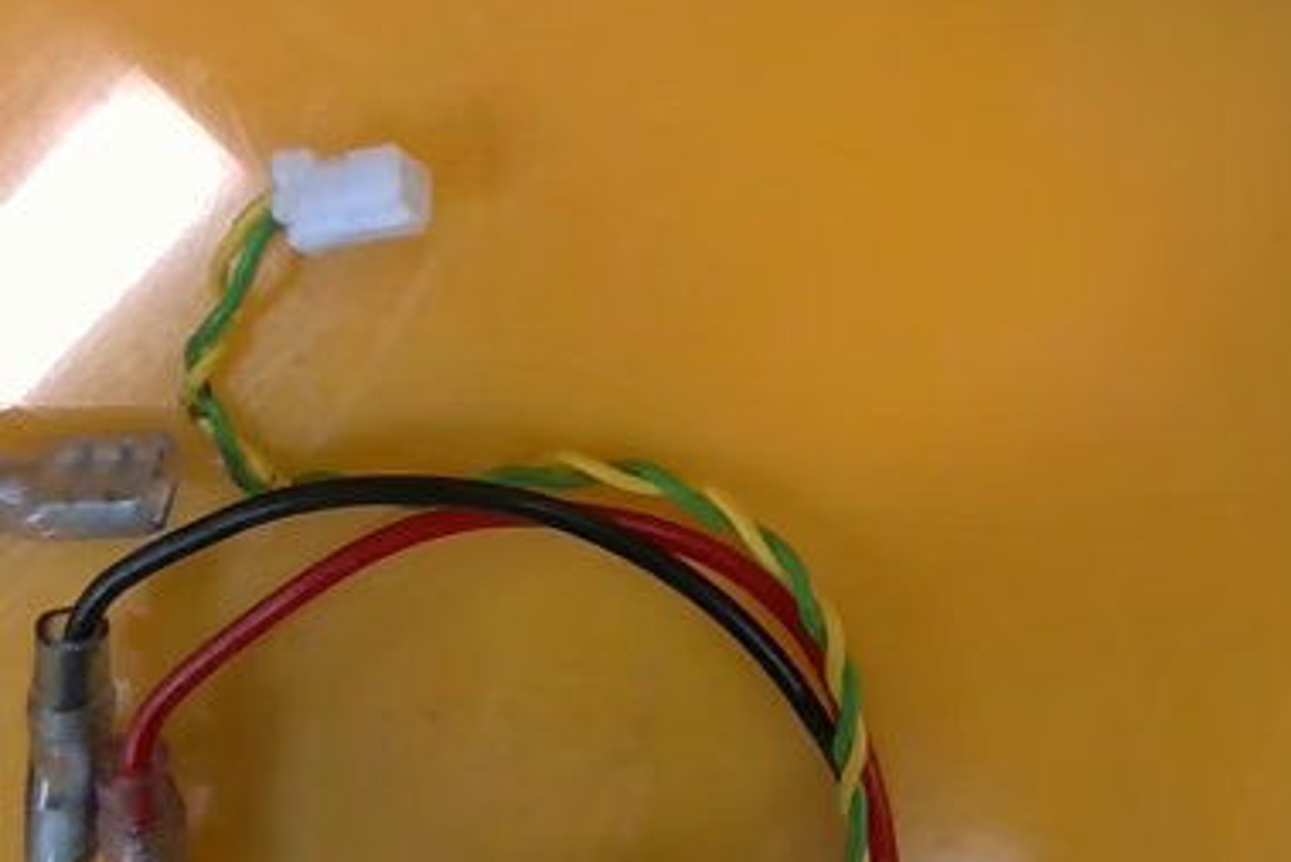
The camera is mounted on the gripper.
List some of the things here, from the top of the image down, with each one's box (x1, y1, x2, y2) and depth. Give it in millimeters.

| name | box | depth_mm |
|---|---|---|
| white plastic connector | [273, 147, 433, 256] | 79 |
| clear crimp connector | [0, 433, 181, 538] | 90 |
| black wire | [65, 474, 835, 760] | 90 |

